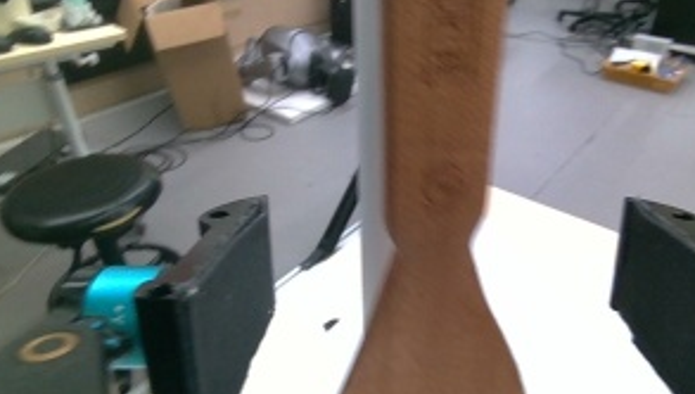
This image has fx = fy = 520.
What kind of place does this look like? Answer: It looks like a workshop or lab with a grey floor and equipment lying around.
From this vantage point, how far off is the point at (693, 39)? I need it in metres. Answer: 2.95 metres.
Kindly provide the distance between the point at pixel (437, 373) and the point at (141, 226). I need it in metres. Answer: 1.75 metres.
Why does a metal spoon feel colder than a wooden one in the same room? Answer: Metal conducts heat away from your hand faster than wood does.
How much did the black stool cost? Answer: I can't tell from the photo.
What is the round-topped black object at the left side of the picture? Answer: It is a stool with a padded round seat.
